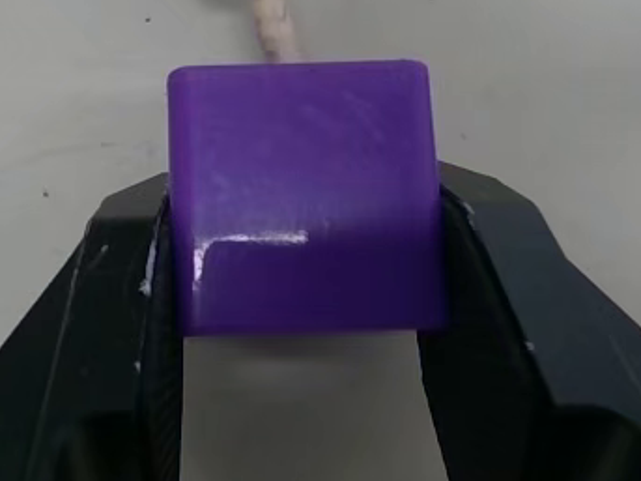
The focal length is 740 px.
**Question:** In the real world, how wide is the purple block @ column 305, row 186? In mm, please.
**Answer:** 29

